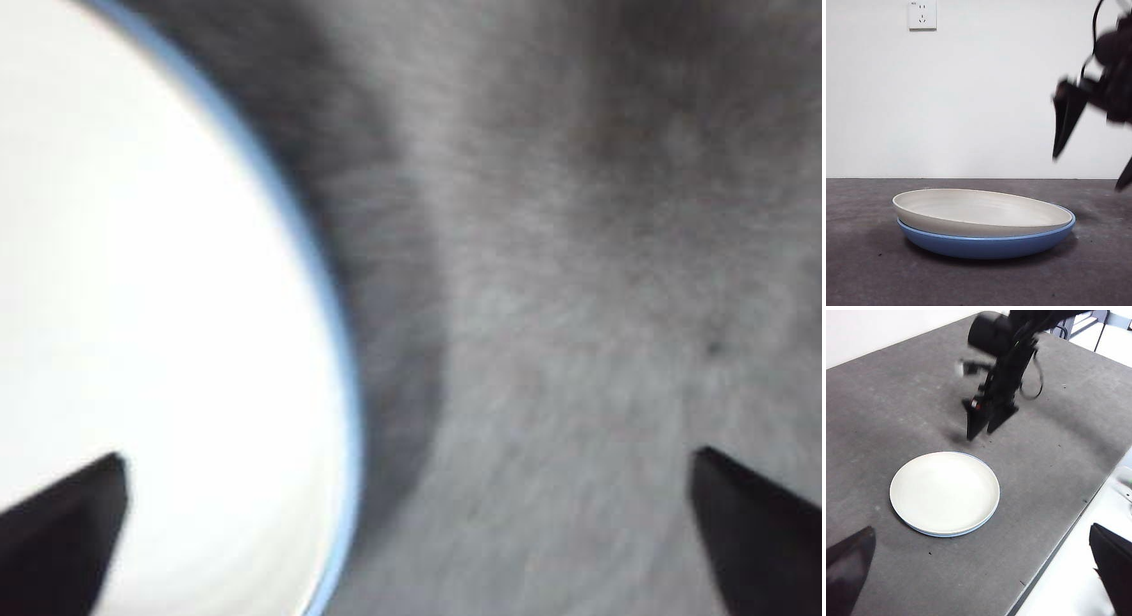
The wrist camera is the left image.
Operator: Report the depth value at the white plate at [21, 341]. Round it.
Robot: I'd say 23 centimeters.
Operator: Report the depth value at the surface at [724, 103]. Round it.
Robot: I'd say 15 centimeters.
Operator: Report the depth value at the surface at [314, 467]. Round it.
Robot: I'd say 20 centimeters.
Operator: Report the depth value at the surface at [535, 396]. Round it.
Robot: I'd say 18 centimeters.
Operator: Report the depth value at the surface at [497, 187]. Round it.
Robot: I'd say 17 centimeters.
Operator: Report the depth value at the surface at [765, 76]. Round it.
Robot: I'd say 14 centimeters.
